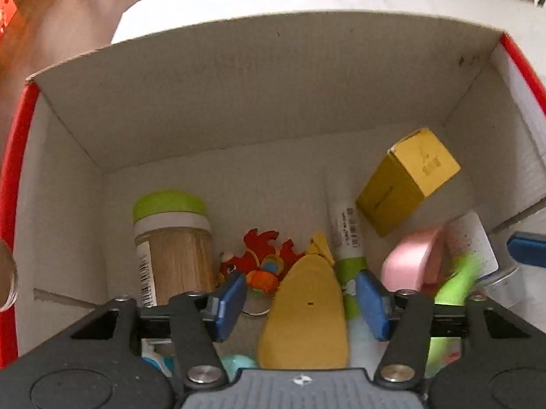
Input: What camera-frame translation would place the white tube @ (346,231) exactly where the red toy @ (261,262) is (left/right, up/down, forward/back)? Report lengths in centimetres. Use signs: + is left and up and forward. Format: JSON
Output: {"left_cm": 5.0, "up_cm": -1.7, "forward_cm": -1.0}
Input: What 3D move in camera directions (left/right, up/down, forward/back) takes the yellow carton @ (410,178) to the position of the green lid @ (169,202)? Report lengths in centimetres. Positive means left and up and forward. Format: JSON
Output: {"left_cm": 12.1, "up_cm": -1.2, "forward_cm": 1.2}
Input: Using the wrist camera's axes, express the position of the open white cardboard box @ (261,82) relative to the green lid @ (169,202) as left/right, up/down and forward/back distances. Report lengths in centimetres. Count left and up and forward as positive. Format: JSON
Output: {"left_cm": -4.7, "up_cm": 6.7, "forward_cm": 1.2}
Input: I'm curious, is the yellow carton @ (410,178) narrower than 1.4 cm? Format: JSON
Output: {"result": false}
